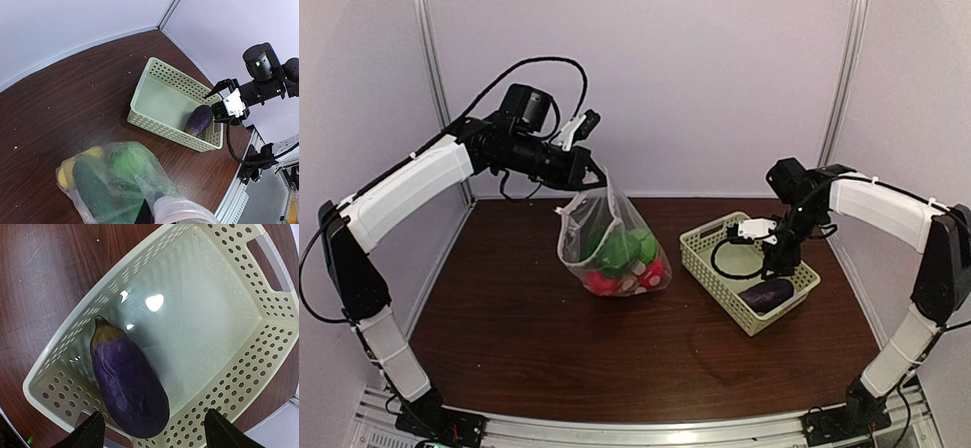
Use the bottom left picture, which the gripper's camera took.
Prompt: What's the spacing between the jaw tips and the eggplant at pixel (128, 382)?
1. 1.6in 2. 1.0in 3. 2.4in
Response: 3. 2.4in

